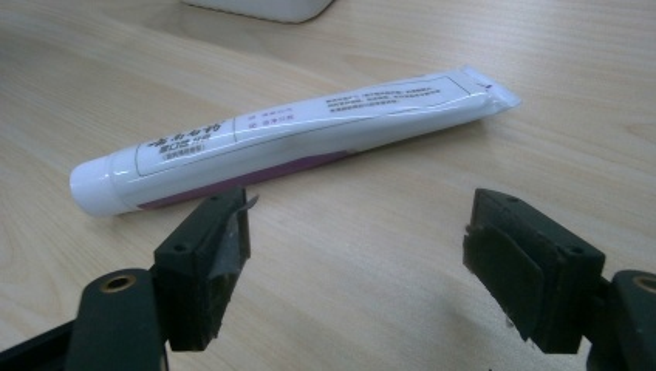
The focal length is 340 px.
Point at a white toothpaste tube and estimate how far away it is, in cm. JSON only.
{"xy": [266, 142], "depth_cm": 14.5}
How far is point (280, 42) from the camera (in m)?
0.228
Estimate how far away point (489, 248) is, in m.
0.087
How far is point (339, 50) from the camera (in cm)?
21.3
